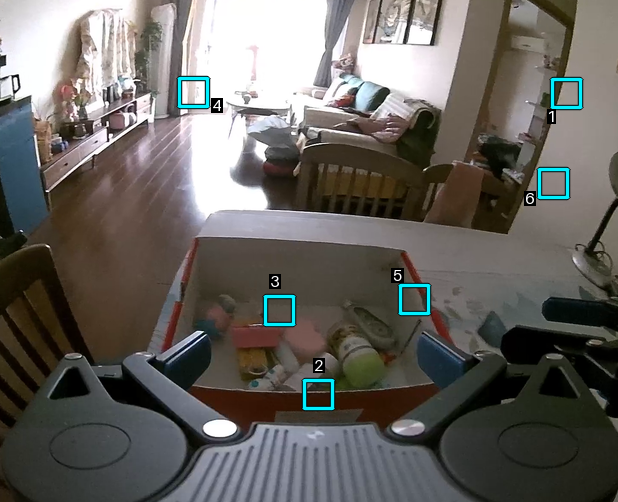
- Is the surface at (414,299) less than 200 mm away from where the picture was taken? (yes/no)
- no
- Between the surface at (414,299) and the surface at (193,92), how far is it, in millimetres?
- roughly 5071 mm
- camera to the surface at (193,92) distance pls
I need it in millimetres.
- roughly 4336 mm
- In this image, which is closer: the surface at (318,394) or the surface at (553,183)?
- the surface at (318,394)
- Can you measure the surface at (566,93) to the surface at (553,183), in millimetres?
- roughly 429 mm
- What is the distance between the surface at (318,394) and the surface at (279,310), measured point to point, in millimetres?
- roughly 220 mm
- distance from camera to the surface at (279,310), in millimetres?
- roughly 451 mm
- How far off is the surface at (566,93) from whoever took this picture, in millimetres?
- roughly 936 mm
